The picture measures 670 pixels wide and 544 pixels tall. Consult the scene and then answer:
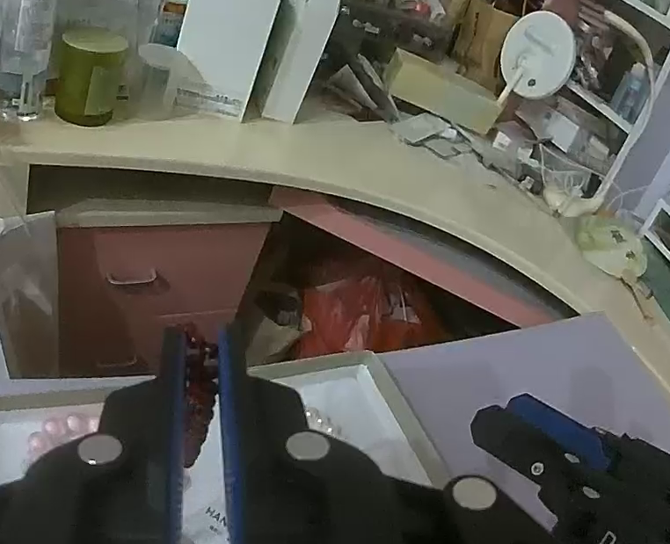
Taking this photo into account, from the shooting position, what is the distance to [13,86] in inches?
18.25

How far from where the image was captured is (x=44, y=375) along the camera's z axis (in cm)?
64.7

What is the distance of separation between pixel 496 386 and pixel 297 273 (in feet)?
2.177

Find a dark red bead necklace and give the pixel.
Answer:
[197, 403]

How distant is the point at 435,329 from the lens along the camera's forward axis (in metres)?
1.063

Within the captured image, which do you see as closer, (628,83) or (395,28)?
(628,83)

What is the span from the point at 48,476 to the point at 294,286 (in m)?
1.020

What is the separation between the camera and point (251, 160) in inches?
24.78

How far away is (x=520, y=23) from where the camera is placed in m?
0.921

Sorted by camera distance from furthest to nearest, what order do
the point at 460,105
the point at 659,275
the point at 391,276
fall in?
1. the point at 391,276
2. the point at 460,105
3. the point at 659,275

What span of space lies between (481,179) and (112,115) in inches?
22.64

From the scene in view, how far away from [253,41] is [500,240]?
0.418 meters

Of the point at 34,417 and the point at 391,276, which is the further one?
the point at 391,276

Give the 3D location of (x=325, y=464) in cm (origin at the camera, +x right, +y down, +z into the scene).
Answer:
(0.0, 2.9, 7.8)

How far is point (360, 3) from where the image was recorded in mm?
866

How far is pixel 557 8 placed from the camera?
900 mm

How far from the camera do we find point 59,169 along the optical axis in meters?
0.580

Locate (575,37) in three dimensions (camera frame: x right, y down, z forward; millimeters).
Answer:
(488, -421, 901)
